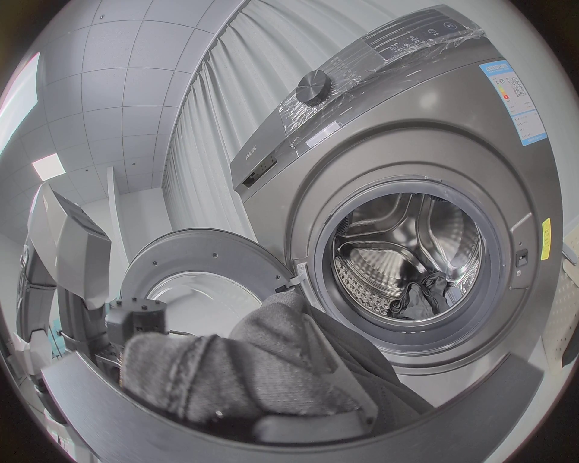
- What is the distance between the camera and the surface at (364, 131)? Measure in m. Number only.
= 0.176
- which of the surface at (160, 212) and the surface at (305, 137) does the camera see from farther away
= surface at (160, 212)
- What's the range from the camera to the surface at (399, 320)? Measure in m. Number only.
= 0.286
